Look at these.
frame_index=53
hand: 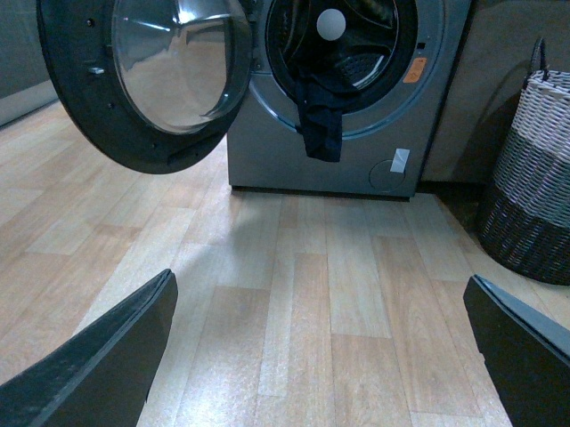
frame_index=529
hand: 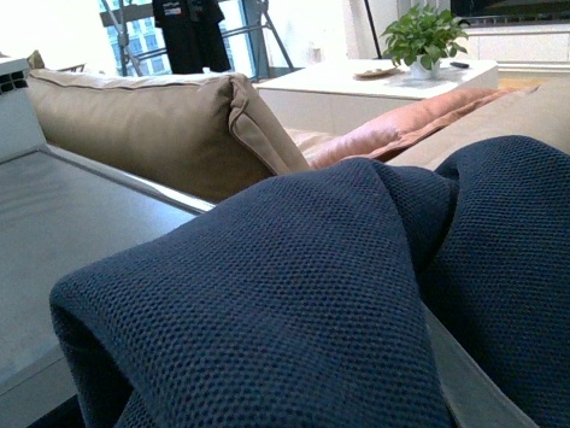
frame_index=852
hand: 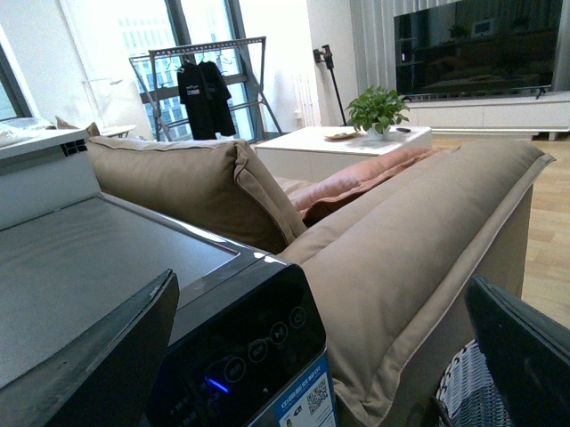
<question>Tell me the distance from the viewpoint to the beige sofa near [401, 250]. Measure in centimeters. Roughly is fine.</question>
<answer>56 cm.</answer>
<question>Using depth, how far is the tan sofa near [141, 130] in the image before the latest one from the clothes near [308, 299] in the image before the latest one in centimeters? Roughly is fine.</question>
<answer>75 cm.</answer>
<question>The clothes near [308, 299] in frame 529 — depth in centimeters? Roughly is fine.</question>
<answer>6 cm.</answer>
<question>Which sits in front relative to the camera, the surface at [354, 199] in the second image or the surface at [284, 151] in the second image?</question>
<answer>The surface at [354, 199] in the second image.</answer>
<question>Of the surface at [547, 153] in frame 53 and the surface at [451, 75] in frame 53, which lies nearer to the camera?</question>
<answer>The surface at [547, 153] in frame 53.</answer>
